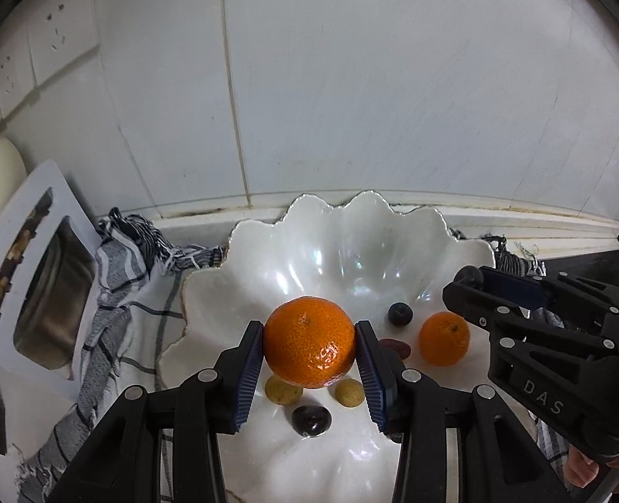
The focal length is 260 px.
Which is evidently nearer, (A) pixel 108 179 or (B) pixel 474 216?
(A) pixel 108 179

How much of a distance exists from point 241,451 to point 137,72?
0.287 metres

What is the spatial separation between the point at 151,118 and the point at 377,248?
0.240m

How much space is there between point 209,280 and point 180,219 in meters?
0.113

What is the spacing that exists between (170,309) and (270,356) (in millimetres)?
176

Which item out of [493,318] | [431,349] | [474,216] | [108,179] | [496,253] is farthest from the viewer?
[474,216]

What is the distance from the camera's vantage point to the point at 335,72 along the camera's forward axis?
16.2 cm

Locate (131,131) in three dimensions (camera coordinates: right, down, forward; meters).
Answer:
(-0.157, -0.108, 0.172)

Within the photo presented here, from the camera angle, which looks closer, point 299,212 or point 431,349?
point 431,349

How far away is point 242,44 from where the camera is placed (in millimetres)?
137

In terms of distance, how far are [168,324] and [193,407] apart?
194mm

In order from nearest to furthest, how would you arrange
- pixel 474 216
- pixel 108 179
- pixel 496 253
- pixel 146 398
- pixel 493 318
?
pixel 146 398 < pixel 493 318 < pixel 108 179 < pixel 496 253 < pixel 474 216

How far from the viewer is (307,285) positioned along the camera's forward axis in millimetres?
229

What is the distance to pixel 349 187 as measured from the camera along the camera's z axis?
0.826 ft

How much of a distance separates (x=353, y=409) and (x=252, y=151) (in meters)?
0.229

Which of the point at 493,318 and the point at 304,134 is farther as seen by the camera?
the point at 304,134

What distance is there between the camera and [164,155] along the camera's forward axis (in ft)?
0.653

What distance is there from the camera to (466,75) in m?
0.154

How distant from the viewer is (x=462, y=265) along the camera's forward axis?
0.709 feet

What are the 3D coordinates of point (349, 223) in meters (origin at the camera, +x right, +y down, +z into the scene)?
(0.037, -0.026, 0.238)

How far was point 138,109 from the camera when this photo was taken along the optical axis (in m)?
0.158

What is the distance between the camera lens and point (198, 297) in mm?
168

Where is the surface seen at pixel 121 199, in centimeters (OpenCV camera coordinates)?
(-20.6, -5.9, 22.5)
